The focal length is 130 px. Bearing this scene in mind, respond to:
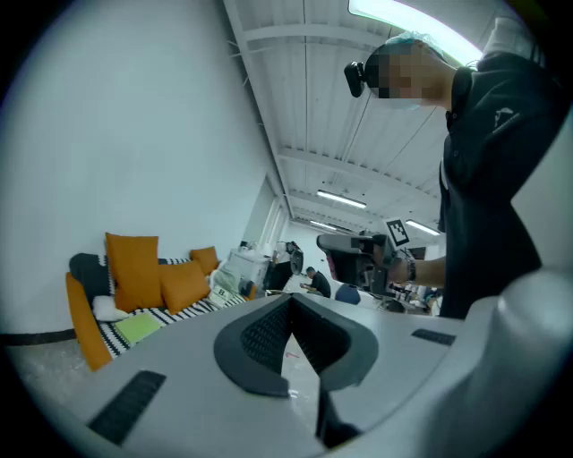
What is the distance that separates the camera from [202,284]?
1094 millimetres

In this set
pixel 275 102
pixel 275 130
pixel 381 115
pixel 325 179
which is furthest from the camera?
pixel 325 179

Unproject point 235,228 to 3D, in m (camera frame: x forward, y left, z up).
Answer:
(2.059, 0.826, -0.007)

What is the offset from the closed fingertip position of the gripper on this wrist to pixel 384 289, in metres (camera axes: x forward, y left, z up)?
(0.128, -0.200, -0.078)

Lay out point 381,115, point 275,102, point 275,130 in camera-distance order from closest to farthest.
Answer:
point 381,115, point 275,102, point 275,130

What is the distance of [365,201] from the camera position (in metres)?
3.221

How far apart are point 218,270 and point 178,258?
0.450 meters

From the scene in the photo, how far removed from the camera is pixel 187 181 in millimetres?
1014

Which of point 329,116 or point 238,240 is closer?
point 329,116

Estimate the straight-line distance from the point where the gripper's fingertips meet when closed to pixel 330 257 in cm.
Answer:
19.3

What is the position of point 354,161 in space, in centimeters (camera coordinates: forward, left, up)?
(205.9, -116.9, 115.6)

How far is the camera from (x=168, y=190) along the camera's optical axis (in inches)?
33.89

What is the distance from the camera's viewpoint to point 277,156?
7.762 feet

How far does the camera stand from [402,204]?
2598mm

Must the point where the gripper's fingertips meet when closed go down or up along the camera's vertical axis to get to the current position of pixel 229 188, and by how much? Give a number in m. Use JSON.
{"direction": "up", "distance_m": 0.576}

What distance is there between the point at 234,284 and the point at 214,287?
0.814 ft

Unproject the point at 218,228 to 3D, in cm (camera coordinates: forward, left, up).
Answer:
(166.6, 89.7, -0.6)

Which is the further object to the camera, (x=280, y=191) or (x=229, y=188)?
(x=280, y=191)

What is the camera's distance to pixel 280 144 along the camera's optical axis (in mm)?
2255

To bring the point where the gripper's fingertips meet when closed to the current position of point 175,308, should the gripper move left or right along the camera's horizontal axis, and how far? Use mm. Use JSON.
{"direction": "left", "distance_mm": 803}

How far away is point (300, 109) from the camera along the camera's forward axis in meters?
1.445

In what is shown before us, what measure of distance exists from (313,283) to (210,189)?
8.073 ft

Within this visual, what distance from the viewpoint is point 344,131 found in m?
1.563

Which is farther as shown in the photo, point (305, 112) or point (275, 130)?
point (275, 130)

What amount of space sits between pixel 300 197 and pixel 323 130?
2.436m

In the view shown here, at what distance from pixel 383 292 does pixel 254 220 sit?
3.138 meters

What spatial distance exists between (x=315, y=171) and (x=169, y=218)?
8.844ft
